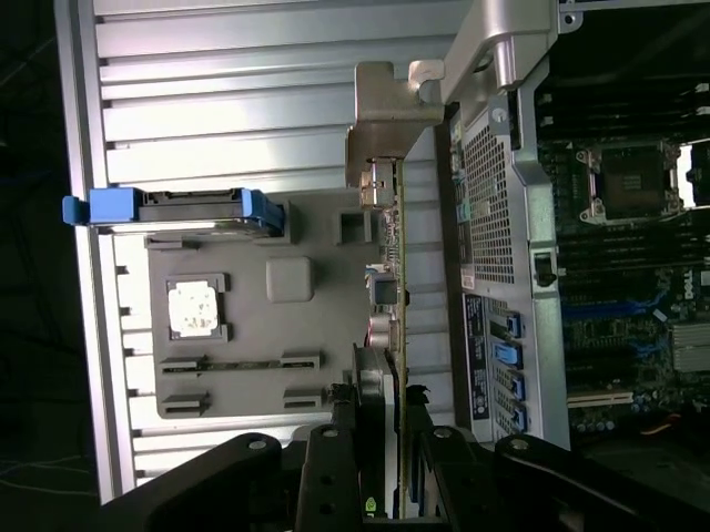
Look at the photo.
Guess how far the spot at pixel (651, 409) is from the lens. Give it in millimeters. Digits only.
Answer:
404
What's the z-distance of the spot at pixel (642, 195) from the camera? Give it in millimeters. Digits only.
Answer:
401
I want to know how far the spot at pixel (518, 273) is from the camera. Give it in millimeters. Digits only.
Answer:
271
What's the front-to-back distance from the spot at pixel (658, 454) to the spot at pixel (49, 457), relative to the camera? Give it in millimeters. Digits only.
Answer:
868
how far apart the spot at pixel (642, 195) and the spot at pixel (658, 454)
Give it in millimeters. Digits only.
Answer:
230
Say the depth of the spot at pixel (434, 137). Give it in millimeters. Digits only.
Answer:
413
